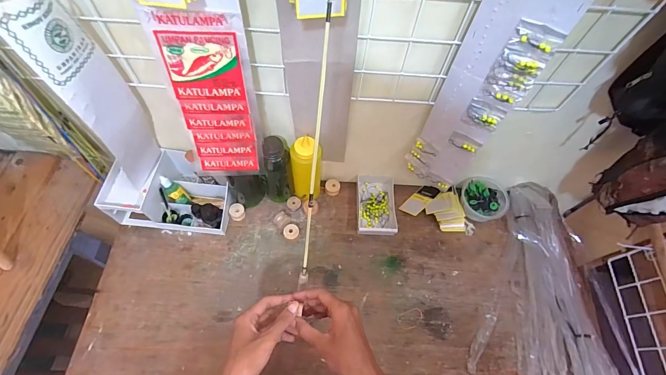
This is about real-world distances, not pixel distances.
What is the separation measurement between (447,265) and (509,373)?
21.8cm

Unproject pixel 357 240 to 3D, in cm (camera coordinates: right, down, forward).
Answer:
(5.4, 11.7, 72.8)

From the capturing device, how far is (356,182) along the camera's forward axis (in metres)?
0.775

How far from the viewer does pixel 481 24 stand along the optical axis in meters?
0.403

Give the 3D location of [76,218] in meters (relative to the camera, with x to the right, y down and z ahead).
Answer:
(-0.494, 0.061, 0.640)

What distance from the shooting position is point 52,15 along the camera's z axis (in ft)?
1.238

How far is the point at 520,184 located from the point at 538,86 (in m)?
0.299

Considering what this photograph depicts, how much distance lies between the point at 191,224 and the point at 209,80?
36.6 cm

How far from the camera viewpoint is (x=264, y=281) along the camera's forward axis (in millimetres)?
681

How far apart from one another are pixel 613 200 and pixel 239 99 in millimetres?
612

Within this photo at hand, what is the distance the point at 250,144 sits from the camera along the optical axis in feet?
1.862

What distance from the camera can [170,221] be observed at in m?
0.718

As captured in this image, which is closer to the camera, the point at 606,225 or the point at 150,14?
the point at 150,14

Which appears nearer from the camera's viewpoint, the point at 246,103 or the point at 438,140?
the point at 246,103

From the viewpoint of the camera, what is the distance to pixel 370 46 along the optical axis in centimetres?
46.0

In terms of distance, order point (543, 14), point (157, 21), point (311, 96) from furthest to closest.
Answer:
point (311, 96), point (157, 21), point (543, 14)

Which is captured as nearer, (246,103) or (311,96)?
(246,103)

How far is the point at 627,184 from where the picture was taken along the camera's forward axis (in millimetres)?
511

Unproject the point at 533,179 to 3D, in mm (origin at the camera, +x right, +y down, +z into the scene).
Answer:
(444, -17, 736)

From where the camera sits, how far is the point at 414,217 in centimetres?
73.9

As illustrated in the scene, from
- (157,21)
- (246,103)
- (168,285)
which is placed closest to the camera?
(157,21)

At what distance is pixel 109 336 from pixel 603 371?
0.888 metres

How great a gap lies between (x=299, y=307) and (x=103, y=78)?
1.406ft
